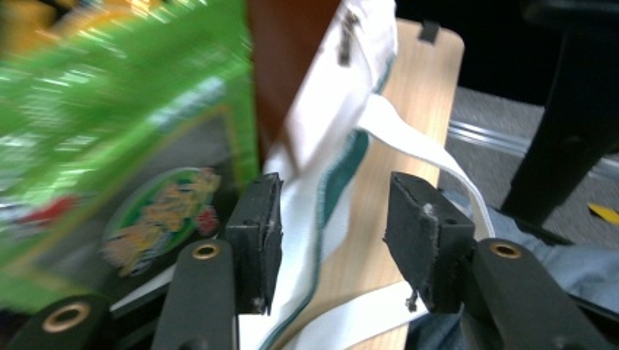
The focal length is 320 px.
- What distance is the green packet at 124,110 from the camera at? Measure in cm. Roughly is fine.
= 10
- Measure how much further back the surface at 469,54 is relative to the surface at 562,257. Measure in cm. Roughly is fine.
= 65
- How far does the surface at 410,82 lie from the point of view of this shot? Measure in cm. Roughly is fine.
= 32
